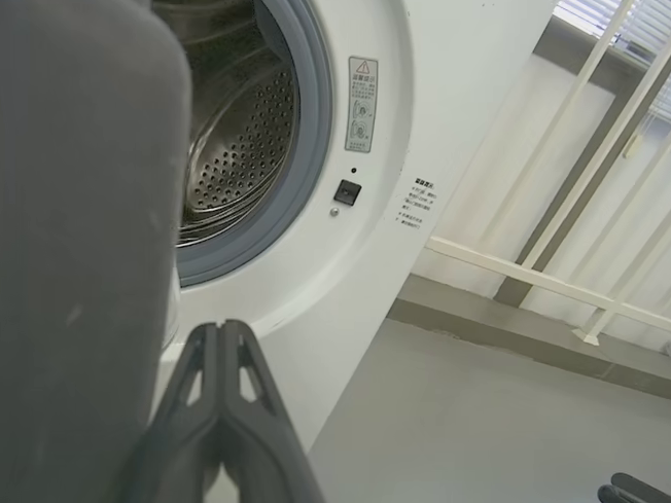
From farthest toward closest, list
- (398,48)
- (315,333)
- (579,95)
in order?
(579,95), (315,333), (398,48)

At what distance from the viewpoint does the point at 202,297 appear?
51.5 centimetres

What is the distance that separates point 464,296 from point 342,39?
1359 mm

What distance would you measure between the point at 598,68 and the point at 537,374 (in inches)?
32.81

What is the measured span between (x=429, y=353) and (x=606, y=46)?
2.843ft

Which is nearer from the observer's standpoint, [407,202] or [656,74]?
[407,202]

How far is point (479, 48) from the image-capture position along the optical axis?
461 mm

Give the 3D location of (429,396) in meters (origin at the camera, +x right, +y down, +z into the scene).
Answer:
(0.200, 0.319, 1.182)

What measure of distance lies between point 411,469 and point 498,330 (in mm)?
752

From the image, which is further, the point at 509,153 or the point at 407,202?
the point at 509,153

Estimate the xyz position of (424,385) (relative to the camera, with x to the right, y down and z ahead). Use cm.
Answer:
(19.4, 30.3, 121.6)

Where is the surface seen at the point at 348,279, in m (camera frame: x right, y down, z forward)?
(0.011, 0.028, 0.529)

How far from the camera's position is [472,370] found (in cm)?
139.8

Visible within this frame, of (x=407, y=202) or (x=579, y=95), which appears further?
(x=579, y=95)

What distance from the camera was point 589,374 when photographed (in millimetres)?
1677

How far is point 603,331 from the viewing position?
1830 mm

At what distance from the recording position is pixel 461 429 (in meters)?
1.114

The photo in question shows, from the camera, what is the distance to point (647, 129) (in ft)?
5.032

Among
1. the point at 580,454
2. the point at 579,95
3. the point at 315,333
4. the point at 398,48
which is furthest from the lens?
the point at 579,95

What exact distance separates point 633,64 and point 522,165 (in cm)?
35.5

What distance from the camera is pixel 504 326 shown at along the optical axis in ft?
5.262

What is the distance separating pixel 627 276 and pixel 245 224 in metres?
1.524

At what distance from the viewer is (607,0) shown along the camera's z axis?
4.348 ft
